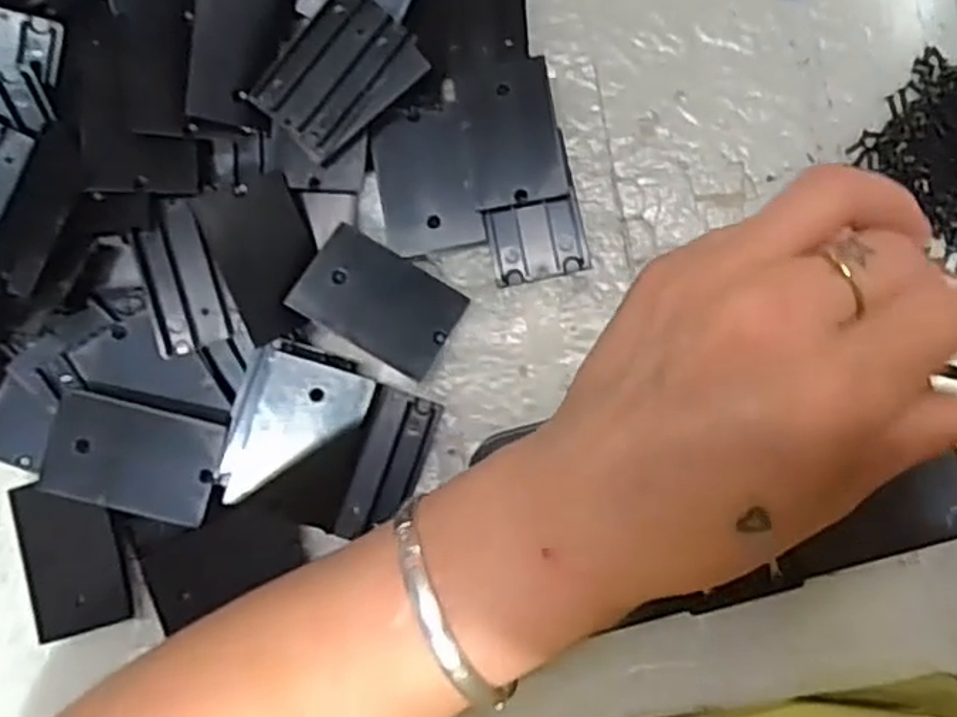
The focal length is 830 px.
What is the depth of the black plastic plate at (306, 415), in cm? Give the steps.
Edges: (282, 347), (225, 506)
Actual span ≈ 5.9 cm
Span in pixels = √((282 − 225)² + (506 − 347)²) = 169 px
Distance from the camera = focal length × actual span / span in pixels = 830 × 5.9 / 169 = 29.0 cm
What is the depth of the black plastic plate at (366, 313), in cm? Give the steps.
Edges: (310, 262), (446, 342)
Actual span ≈ 5.8 cm
Span in pixels = √((446 − 310)² + (342 − 262)²) = 158 px
Distance from the camera = focal length × actual span / span in pixels = 830 × 5.8 / 158 = 30.5 cm
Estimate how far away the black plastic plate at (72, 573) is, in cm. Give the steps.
Edges: (33, 483), (66, 640)
Actual span ≈ 5.7 cm
Span in pixels = √((66 − 33)² + (640 − 483)²) = 160 px
Distance from the camera = focal length × actual span / span in pixels = 830 × 5.7 / 160 = 29.6 cm
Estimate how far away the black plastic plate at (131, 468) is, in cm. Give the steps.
Edges: (47, 437), (215, 480)
Actual span ≈ 5.9 cm
Span in pixels = √((215 − 47)² + (480 − 437)²) = 173 px
Distance from the camera = focal length × actual span / span in pixels = 830 × 5.9 / 173 = 28.3 cm
